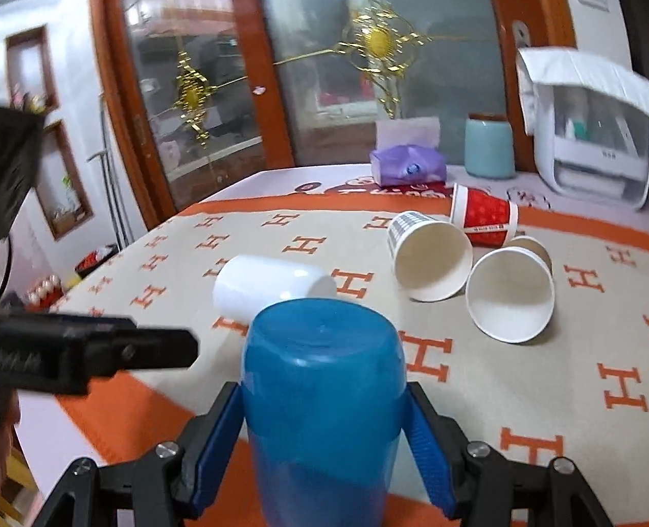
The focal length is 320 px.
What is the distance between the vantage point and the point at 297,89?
2.605ft

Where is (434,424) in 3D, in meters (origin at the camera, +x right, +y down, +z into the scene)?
(0.035, 0.049, 0.084)

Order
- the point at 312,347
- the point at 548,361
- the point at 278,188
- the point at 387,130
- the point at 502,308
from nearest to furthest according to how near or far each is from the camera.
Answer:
the point at 312,347 → the point at 548,361 → the point at 502,308 → the point at 387,130 → the point at 278,188

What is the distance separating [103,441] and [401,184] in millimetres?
592

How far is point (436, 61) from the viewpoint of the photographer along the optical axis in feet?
2.01

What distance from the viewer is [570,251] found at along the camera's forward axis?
11.92 inches

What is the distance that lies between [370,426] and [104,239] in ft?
5.97

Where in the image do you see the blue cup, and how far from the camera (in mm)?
(323, 414), 84 mm

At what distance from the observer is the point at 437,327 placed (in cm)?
23.9

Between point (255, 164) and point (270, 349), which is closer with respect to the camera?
point (270, 349)

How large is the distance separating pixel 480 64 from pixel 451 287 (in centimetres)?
64.1

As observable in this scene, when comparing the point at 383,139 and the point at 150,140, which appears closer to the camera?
the point at 383,139

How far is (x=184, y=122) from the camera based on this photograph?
1.07 meters

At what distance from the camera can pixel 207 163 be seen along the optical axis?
118.5cm

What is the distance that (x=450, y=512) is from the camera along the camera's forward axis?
0.06 metres

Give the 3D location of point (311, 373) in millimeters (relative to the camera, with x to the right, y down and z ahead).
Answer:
(-3, 31, 84)

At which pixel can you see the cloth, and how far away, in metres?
[576,343], 0.188 metres

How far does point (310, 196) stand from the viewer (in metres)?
0.60

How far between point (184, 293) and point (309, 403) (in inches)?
12.59
